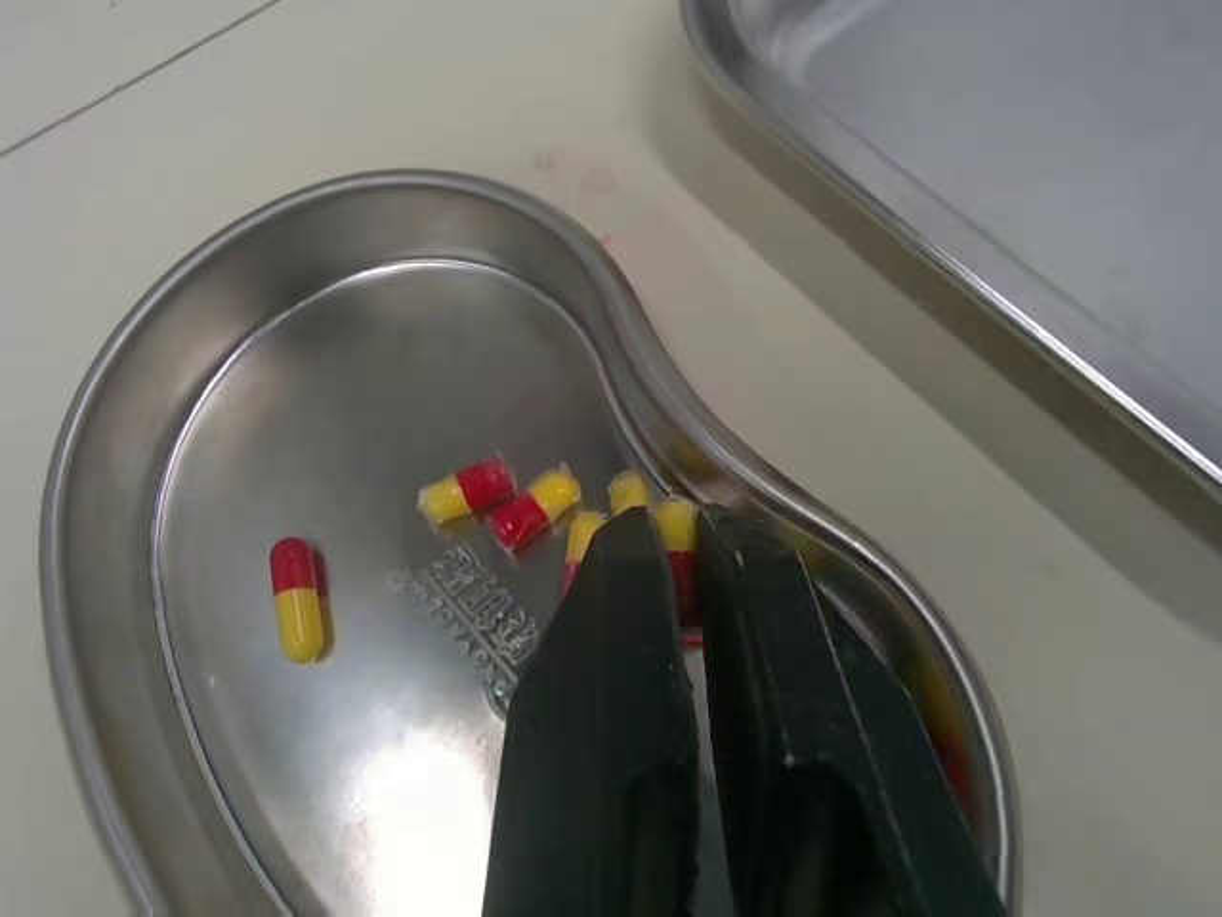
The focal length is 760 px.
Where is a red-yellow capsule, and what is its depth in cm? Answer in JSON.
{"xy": [294, 574], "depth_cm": 14.0}
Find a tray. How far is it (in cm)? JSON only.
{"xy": [388, 329], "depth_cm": 16.2}
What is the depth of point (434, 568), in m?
0.144
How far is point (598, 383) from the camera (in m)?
0.155
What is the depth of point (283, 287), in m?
0.162
